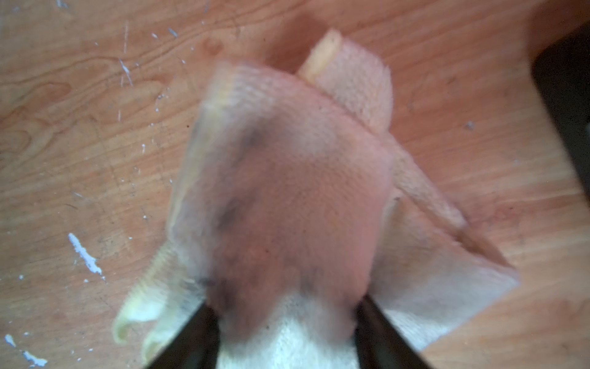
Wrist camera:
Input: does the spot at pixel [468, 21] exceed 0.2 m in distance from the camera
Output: no
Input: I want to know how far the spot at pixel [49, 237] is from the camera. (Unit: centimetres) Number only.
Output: 13
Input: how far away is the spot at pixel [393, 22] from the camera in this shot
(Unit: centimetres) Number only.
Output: 9
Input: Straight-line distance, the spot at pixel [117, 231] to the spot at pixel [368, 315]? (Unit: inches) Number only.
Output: 5
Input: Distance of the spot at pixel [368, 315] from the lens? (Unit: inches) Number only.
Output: 3
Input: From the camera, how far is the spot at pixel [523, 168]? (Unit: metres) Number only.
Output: 0.10
